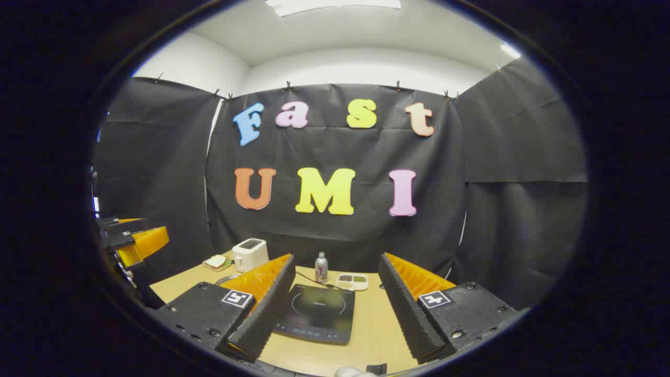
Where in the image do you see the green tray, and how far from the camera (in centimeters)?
I can't find the green tray in this picture.
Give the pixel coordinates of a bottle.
x=321, y=267
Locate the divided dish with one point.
x=353, y=281
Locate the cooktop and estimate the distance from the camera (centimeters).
x=317, y=312, 46.0 cm
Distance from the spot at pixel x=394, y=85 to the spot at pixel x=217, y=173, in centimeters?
Best guess: 157.3 cm.
